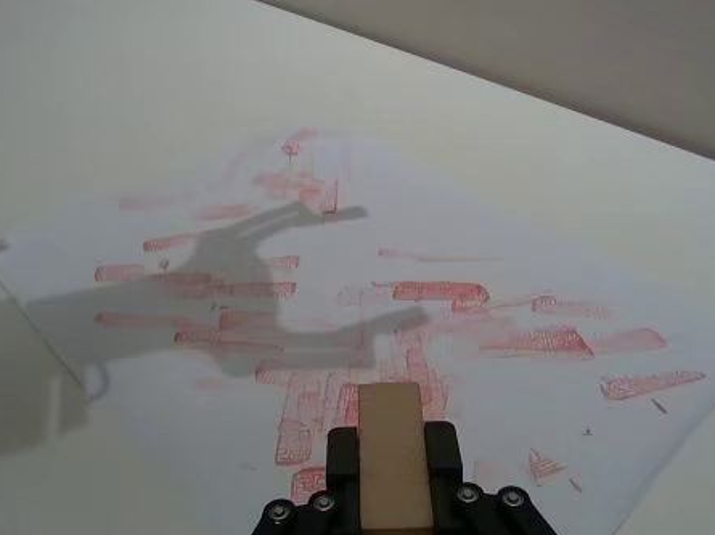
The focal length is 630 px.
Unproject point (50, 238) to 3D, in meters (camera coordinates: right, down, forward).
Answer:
(-0.151, -0.014, 0.314)

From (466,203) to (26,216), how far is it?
0.745 feet

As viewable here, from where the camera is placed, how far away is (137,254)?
0.987 ft

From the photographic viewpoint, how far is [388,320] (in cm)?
25.9

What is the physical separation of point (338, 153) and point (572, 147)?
0.450ft

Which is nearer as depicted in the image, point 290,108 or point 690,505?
point 690,505

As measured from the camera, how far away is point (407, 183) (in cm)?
34.1

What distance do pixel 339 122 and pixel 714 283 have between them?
0.765 feet

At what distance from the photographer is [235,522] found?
0.192 metres

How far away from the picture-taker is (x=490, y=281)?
0.275 metres

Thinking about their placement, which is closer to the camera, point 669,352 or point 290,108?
point 669,352

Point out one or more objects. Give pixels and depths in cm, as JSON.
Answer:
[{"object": "stamp", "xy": [392, 458], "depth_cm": 15.4}, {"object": "paper", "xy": [506, 256], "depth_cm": 28.9}]

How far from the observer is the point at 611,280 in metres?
0.273

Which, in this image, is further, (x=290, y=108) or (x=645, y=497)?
(x=290, y=108)

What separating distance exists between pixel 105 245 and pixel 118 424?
0.371 feet

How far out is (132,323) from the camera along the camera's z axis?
26.4cm

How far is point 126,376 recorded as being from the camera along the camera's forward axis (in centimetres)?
24.1

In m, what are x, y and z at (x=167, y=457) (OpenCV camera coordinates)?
(-0.064, 0.064, 0.212)
